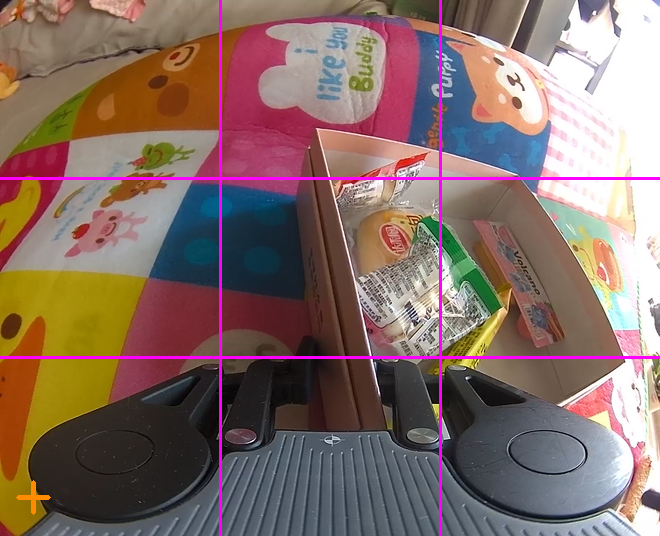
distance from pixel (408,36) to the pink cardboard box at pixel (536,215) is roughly 0.241 m
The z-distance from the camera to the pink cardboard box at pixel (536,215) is 0.219 m.
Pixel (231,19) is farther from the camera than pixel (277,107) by 0.329 m.
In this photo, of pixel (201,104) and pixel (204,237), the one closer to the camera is pixel (204,237).
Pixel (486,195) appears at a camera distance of 0.248 m.
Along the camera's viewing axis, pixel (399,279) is 0.155 m out.
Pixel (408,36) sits 0.268 m from the camera.
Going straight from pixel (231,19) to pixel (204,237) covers 0.818 m.
